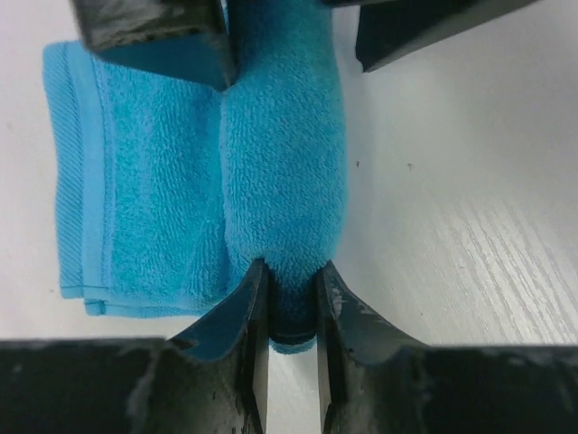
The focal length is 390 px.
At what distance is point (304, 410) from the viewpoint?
0.538 feet

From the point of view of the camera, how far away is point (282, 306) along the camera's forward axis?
0.128 m

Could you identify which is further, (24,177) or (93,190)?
(24,177)

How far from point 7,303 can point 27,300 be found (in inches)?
0.50

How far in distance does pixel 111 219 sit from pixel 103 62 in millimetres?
66

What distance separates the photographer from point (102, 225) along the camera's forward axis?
16.6cm

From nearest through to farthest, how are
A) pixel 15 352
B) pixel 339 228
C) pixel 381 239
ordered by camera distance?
1. pixel 15 352
2. pixel 339 228
3. pixel 381 239

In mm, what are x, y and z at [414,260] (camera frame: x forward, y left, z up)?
(153, -49, -17)

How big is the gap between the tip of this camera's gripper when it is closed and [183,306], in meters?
0.047

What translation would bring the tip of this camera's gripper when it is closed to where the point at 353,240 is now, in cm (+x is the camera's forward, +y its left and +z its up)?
(1.0, -2.4, 0.9)

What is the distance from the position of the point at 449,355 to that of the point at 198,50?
0.246 ft

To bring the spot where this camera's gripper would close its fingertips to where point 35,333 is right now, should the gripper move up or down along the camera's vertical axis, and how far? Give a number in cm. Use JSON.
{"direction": "down", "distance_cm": 4.0}

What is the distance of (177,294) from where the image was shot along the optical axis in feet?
0.512

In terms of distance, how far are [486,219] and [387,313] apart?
0.053 meters

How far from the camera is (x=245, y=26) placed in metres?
0.131

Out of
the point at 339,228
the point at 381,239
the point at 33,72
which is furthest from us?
the point at 33,72

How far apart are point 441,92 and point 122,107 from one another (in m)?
0.130

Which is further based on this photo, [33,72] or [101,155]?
[33,72]

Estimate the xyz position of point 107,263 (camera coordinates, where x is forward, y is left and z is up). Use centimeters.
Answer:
(16.5, 7.6, -1.9)

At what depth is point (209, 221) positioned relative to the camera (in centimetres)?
15.7

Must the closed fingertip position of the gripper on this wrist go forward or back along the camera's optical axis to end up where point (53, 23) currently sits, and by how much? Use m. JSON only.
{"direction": "forward", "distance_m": 0.049}

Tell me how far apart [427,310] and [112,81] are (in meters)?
0.160

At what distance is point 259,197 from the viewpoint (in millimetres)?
130

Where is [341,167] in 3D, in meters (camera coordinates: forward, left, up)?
(0.135, -0.018, 0.017)

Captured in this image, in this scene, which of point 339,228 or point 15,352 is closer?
point 15,352

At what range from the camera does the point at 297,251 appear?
0.128 metres

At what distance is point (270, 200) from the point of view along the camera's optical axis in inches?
5.08
